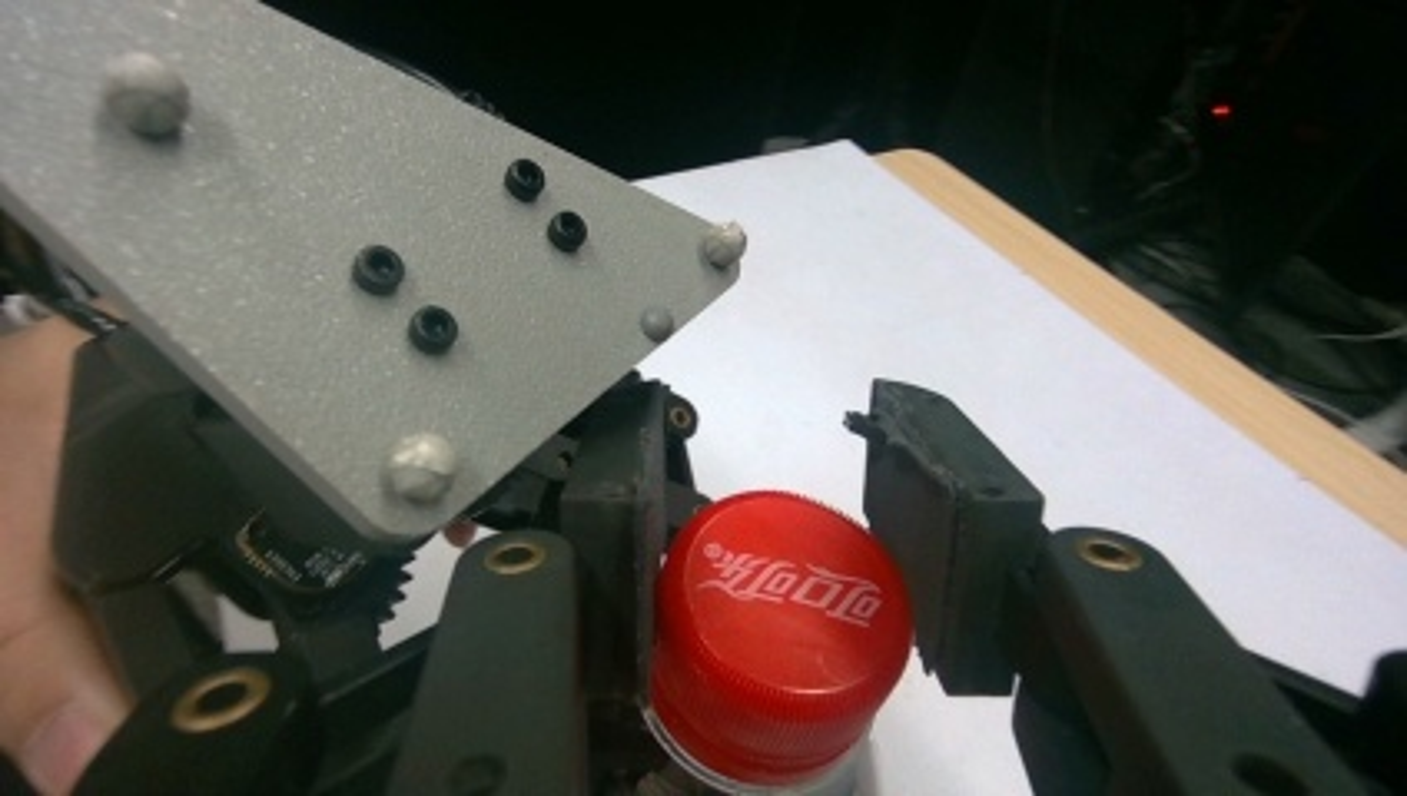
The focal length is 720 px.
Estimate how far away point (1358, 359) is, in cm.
145.2
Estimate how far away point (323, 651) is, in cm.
8.3
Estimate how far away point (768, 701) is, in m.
0.076
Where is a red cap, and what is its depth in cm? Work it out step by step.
Position in the image: (784, 621)
Endpoints: (659, 585), (885, 697)
Span in the image = sqrt((885 - 659)^2 + (697 - 585)^2) = 252 px
True span ≈ 2.9 cm
Depth = focal length * true span / span in the image = 720 * 2.9 / 252 = 8.3 cm
